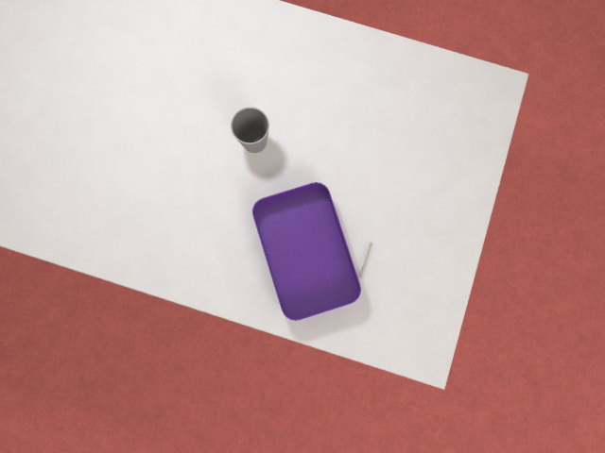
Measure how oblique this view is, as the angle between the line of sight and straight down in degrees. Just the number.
8
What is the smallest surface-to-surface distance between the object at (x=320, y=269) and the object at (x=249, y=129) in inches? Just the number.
4.1
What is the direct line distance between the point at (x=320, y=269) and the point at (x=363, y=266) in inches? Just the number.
3.6
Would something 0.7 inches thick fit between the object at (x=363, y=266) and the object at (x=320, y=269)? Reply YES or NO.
NO
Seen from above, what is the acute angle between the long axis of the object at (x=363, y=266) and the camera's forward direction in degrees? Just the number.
17
